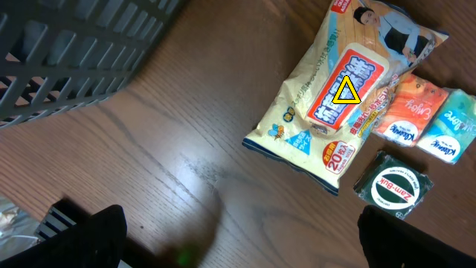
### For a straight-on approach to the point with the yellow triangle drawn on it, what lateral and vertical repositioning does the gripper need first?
11.5 centimetres right, 0.1 centimetres up

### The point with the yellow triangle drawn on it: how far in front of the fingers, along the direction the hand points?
18.4 centimetres

